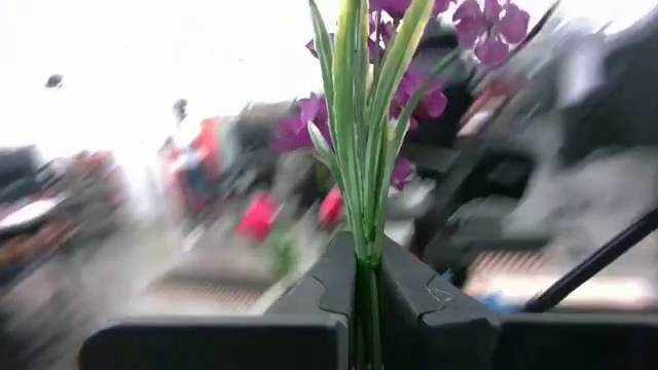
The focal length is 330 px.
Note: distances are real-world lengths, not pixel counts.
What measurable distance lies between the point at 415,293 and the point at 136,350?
0.05m

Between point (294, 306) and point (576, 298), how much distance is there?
776 millimetres

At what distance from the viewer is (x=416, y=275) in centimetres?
7.4

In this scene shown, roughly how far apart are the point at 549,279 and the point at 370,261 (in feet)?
2.69

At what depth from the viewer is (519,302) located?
2.175 ft

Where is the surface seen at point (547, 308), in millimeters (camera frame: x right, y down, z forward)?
(397, 222, 607)

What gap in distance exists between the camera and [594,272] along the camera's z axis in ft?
1.84

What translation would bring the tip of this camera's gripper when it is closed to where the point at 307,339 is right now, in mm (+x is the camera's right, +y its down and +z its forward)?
(-13, -3, -74)

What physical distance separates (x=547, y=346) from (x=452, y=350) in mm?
13

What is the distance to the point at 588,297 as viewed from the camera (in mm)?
637

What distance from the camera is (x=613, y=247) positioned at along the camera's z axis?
541 millimetres

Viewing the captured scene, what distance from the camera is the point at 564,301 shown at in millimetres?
634

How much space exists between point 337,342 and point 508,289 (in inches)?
31.80

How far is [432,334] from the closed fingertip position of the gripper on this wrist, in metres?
0.06

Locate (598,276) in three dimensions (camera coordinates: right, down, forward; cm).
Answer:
(56.3, 18.7, 69.5)

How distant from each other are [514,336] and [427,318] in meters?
0.02

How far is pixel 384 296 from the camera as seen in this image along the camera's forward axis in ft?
0.26

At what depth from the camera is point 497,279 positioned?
76.6 cm

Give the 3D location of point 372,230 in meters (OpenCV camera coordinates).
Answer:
(0.012, 0.012, 0.098)

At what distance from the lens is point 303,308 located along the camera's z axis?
6.0cm
